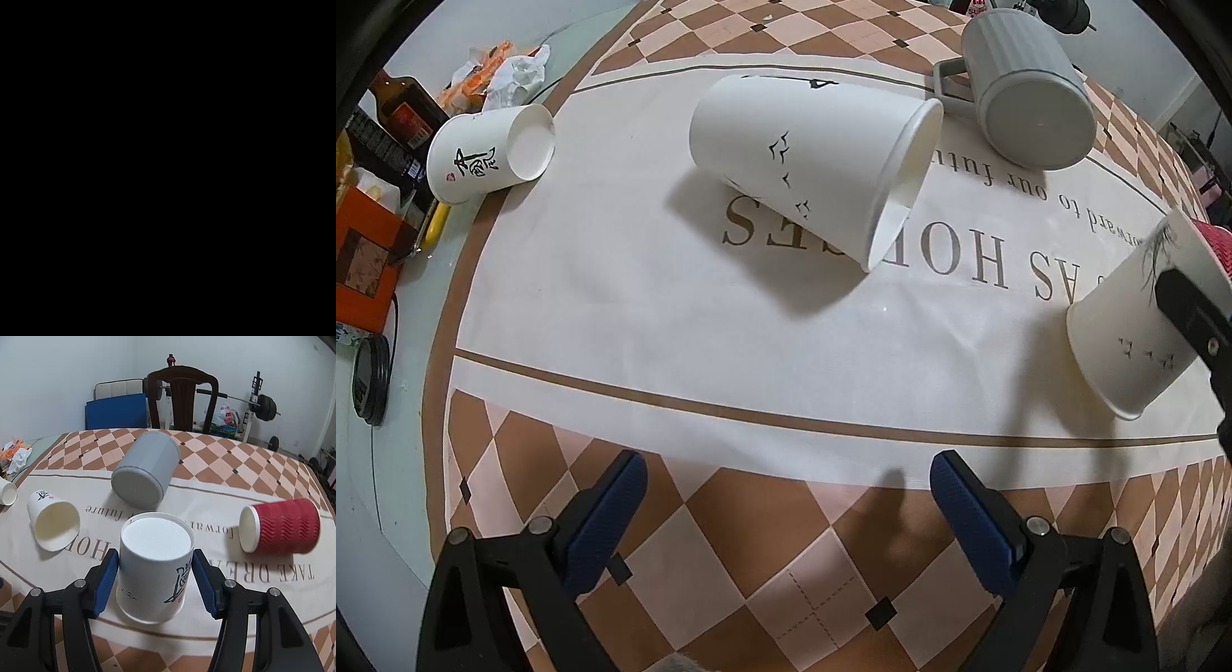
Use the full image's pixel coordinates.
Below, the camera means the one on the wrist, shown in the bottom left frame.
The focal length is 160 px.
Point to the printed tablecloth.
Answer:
(294, 597)

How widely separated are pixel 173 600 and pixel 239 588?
2.36 inches

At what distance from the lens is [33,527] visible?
5.44 inches

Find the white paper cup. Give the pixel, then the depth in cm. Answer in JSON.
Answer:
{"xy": [154, 568], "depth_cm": 9.4}

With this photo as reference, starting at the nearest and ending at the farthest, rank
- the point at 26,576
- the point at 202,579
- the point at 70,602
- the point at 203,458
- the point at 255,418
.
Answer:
the point at 70,602 < the point at 202,579 < the point at 26,576 < the point at 203,458 < the point at 255,418

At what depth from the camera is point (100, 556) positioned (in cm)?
17.2

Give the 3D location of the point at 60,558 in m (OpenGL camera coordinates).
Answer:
(-0.139, -0.070, -0.162)

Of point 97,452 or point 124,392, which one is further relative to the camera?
point 124,392

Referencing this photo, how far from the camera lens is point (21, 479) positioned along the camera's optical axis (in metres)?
0.267

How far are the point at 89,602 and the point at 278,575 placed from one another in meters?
0.220

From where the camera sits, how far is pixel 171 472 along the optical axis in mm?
217

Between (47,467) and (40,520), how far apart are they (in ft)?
0.733

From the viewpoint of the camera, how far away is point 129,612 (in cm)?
11.3

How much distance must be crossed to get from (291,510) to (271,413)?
5.888 feet

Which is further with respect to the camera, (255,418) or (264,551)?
(255,418)

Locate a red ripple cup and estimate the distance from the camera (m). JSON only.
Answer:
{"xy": [283, 528], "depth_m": 0.138}

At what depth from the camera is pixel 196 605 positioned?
0.142 metres

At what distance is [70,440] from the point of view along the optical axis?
376 mm

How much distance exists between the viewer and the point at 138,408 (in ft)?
3.110

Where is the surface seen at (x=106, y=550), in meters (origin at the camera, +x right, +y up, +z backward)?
(-0.075, -0.057, -0.178)
